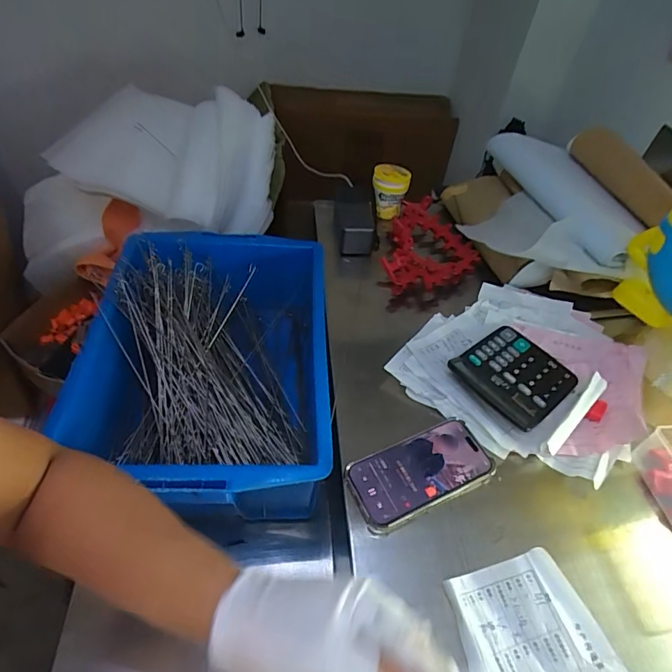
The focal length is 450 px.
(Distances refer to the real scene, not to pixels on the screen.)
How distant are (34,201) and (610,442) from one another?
1415mm

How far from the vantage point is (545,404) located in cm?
52.8

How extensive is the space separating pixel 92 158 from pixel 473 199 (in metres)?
0.938

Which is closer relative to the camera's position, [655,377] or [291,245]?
[655,377]

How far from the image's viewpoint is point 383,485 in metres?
0.459

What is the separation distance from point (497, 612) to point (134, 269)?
590 mm

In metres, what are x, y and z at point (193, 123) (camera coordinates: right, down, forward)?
(-0.318, -0.475, 1.001)

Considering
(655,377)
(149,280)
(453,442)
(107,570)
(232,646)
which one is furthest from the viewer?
(149,280)

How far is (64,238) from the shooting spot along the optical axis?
1.110 meters

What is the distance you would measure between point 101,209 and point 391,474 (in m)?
0.969

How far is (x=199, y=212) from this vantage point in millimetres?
1002

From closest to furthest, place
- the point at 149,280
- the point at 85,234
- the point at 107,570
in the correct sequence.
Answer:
the point at 107,570 < the point at 149,280 < the point at 85,234

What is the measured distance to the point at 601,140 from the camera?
79.3 centimetres

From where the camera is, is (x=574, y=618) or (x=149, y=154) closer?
(x=574, y=618)

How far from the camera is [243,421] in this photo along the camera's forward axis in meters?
0.578

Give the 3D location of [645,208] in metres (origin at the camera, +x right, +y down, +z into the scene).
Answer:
(0.647, -0.267, 0.938)

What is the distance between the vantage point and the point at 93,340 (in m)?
0.591

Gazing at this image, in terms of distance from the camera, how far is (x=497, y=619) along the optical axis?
1.299ft

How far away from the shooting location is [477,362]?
557mm

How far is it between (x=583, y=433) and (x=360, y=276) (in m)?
0.380

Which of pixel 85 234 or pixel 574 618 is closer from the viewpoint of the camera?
pixel 574 618

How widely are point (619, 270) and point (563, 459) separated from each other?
275mm

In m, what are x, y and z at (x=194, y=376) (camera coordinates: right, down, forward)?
(-0.186, 0.053, 0.587)
